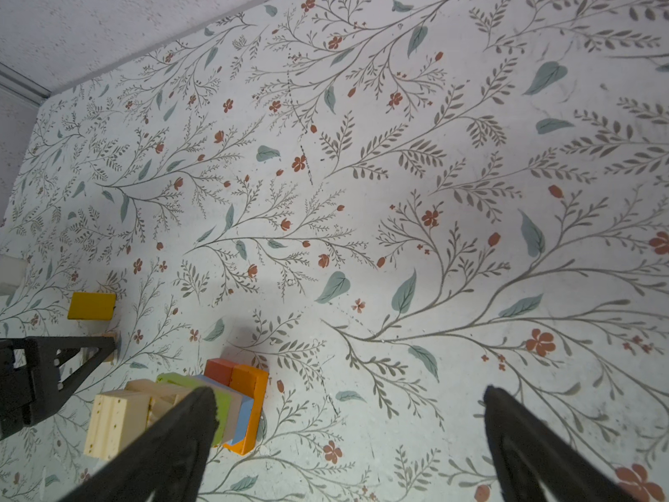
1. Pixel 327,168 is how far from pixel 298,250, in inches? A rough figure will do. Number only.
3
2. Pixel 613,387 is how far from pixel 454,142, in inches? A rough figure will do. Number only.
7
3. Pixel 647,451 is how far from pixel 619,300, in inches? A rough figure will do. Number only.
3
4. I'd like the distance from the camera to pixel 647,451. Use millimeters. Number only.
144
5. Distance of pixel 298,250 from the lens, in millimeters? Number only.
264
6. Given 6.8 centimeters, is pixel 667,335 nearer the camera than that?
no
